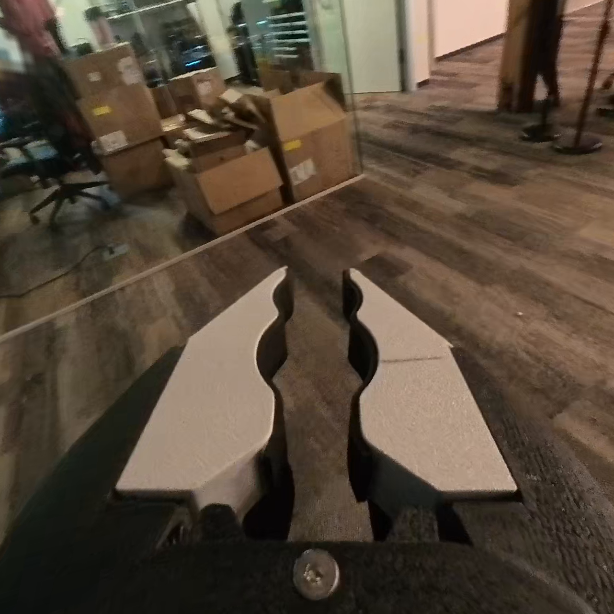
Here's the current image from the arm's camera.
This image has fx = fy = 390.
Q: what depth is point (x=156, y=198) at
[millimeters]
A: Point (x=156, y=198) is at a depth of 3042 millimetres.
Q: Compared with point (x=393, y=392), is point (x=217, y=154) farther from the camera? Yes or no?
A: Yes.
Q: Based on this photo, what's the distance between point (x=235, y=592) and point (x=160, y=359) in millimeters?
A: A string stretched from point (x=235, y=592) to point (x=160, y=359) would measure 57 millimetres.
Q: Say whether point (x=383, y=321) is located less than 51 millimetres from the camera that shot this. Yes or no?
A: No.
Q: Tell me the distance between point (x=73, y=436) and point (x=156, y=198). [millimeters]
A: The distance of point (x=73, y=436) from point (x=156, y=198) is about 2133 millimetres.
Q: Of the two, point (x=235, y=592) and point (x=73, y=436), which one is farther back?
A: Between point (x=235, y=592) and point (x=73, y=436), the greater distance from the camera belongs to point (x=73, y=436).
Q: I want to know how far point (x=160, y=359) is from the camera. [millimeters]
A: Seen from the camera, point (x=160, y=359) lies at a depth of 94 millimetres.
